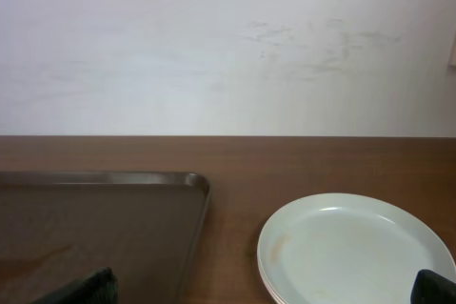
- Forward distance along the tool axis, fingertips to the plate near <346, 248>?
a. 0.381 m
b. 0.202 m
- b.
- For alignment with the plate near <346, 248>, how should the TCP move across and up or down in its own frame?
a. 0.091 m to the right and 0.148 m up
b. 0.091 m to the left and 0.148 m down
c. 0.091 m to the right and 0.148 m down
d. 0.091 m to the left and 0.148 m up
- c.
